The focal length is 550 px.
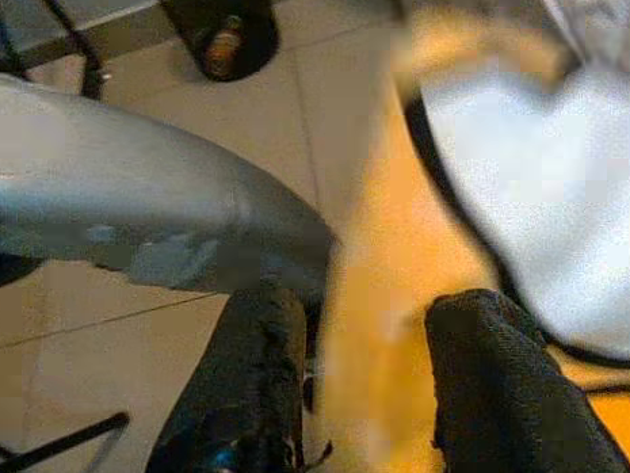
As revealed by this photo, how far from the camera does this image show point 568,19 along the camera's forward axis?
1.145 ft

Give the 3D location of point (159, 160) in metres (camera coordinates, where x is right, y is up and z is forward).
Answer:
(-0.090, 0.043, 0.322)

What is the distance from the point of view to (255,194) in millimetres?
375

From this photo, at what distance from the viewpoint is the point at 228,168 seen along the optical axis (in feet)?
1.20

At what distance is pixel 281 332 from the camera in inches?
3.10

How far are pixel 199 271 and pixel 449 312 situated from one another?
0.29 meters

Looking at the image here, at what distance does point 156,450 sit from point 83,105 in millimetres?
288

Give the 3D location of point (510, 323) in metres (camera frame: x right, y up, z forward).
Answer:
(0.030, -0.013, 0.083)

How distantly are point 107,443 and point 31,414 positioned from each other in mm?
166

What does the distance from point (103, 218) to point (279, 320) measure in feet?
0.80

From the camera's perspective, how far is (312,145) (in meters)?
1.01

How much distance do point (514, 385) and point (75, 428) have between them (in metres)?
0.97

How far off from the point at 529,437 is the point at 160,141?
0.995 feet

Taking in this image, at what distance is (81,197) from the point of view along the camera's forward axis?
287mm

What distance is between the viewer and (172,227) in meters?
0.33

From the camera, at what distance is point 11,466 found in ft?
2.47

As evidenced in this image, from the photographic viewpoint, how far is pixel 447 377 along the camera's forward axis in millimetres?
82

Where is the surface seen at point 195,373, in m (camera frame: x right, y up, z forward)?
(-0.015, -0.018, 0.071)
